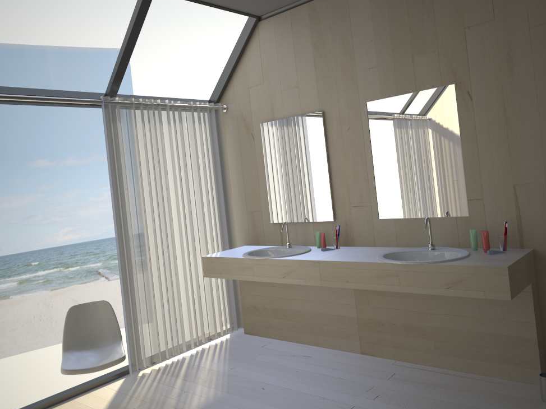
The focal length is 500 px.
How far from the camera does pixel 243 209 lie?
15.0 feet

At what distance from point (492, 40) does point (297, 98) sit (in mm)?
1538

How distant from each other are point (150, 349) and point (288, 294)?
1.16 m

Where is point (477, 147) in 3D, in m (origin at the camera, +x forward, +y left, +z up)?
(3.14, -1.30, 0.37)

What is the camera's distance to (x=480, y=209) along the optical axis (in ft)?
10.4

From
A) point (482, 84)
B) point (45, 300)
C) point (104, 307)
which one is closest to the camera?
point (482, 84)

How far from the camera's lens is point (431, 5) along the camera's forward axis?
3221mm

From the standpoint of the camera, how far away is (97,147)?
1362 cm

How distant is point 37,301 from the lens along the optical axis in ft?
42.1

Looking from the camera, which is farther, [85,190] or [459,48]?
[85,190]

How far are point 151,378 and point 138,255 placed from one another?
0.90 meters

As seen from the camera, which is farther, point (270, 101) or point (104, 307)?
point (270, 101)

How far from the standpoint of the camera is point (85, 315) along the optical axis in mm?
3302

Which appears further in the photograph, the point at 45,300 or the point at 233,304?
the point at 45,300

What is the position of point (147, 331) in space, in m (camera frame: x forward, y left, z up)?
(3.85, 0.96, -0.97)

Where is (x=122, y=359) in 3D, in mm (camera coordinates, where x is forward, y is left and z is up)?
(3006, 898, -921)

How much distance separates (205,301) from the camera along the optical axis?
169 inches

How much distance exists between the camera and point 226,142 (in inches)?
182

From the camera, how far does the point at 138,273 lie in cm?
383

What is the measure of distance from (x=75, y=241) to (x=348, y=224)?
11173mm

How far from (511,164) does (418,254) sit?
801 mm

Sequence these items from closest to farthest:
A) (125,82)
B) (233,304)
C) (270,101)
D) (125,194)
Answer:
1. (125,194)
2. (270,101)
3. (233,304)
4. (125,82)

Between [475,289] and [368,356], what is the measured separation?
48.2 inches
